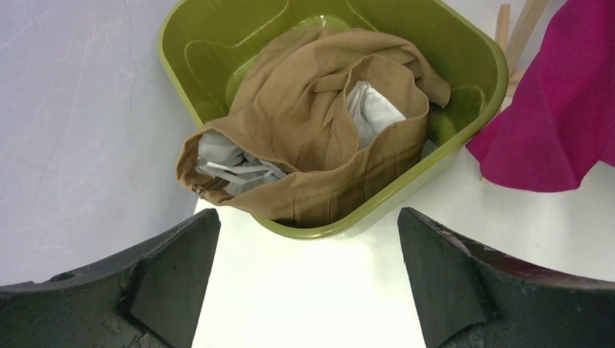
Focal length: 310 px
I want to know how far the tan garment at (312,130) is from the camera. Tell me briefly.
Roughly 39 cm.
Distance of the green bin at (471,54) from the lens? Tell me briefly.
Roughly 31 cm.
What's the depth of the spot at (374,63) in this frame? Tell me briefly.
I'd estimate 34 cm.
